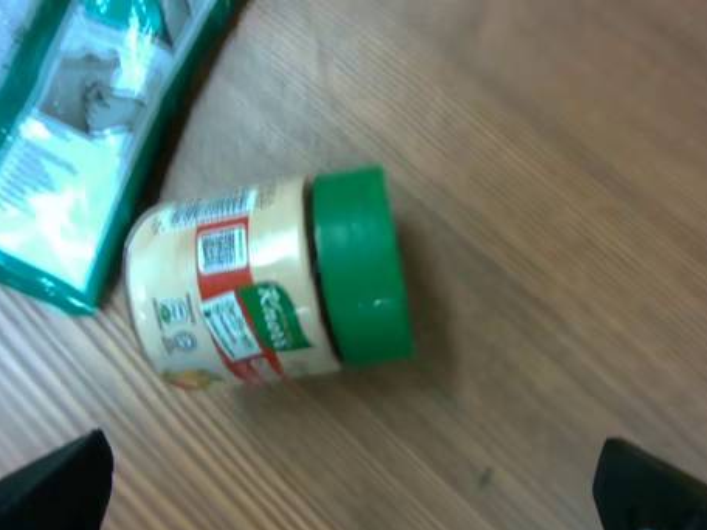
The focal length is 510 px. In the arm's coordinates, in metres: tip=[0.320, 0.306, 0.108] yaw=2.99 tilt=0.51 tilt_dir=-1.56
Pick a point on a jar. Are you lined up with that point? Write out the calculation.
Jar: pixel (267, 293)
Going straight down, the gripper lands at: (380, 382)
Error right in the image ≈ -0.029 m
Error up in the image ≈ 0.034 m
Image right, in the arm's axes = (cos(yaw), sin(yaw)) = (cos(2.99), sin(2.99)) = (-0.989, 0.151)
Image up, in the arm's axes = (-sin(yaw), cos(yaw)) = (-0.151, -0.989)
Move = error right × image right + error up × image up = -0.029 × (-0.989, 0.151) + 0.034 × (-0.151, -0.989) = (0.024, -0.038) m
New position = tip + move = (0.320, 0.306) + (0.024, -0.038) = (0.344, 0.268) m
Length of the move = √(0.024² + (-0.038)²) = 0.045 m
Lined up (within 0.02 m)? 0.045 ≥ 0.02, so no
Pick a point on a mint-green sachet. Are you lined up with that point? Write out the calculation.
Mint-green sachet: pixel (25, 95)
Going straight down, the gripper lands at: (380, 382)
Error right in the image ≈ -0.154 m
Error up in the image ≈ 0.123 m
Image right, in the arm's axes = (cos(yaw), sin(yaw)) = (cos(2.99), sin(2.99)) = (-0.989, 0.151)
Image up, in the arm's axes = (-sin(yaw), cos(yaw)) = (-0.151, -0.989)
Move = error right × image right + error up × image up = -0.154 × (-0.989, 0.151) + 0.123 × (-0.151, -0.989) = (0.134, -0.145) m
New position = tip + move = (0.320, 0.306) + (0.134, -0.145) = (0.454, 0.161) m
Length of the move = √(0.134² + (-0.145)²) = 0.197 m
Lined up (within 0.02 m)? 0.197 ≥ 0.02, so no
